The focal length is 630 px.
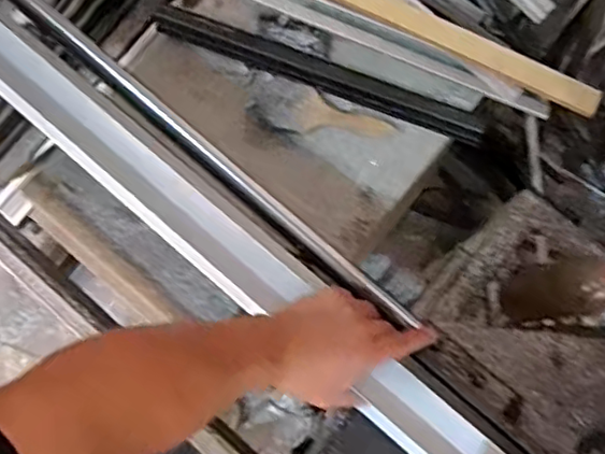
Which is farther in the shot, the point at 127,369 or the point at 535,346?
the point at 535,346

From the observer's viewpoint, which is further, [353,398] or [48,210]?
[48,210]

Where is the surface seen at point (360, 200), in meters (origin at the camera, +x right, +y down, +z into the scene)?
(0.077, -0.035, 0.829)

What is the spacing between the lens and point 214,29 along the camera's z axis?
0.858m

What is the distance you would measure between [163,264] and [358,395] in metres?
0.310

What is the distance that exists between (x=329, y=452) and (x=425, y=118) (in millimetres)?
433

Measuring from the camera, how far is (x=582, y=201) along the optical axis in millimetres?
1330

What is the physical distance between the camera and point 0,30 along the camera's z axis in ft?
2.746

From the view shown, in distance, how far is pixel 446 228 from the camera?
4.661 ft

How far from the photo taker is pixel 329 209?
0.822m

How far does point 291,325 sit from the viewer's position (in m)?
0.595

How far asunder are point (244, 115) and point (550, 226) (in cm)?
43.2

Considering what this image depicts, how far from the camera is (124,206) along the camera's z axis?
2.729 ft

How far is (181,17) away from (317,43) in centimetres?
19.7

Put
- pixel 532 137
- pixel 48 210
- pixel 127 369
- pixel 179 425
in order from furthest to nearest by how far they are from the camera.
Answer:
1. pixel 532 137
2. pixel 48 210
3. pixel 179 425
4. pixel 127 369

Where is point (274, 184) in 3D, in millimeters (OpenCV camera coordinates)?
(-35, -56, 825)

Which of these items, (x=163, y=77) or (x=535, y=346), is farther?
(x=163, y=77)

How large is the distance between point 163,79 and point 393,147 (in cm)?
32.5

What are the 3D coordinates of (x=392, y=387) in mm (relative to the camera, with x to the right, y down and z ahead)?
(95, 165, 672)

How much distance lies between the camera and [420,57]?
85.7 cm

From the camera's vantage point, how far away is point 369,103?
0.844 meters

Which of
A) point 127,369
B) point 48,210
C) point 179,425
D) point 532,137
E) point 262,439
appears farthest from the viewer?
point 262,439

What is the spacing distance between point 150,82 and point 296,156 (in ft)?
0.735
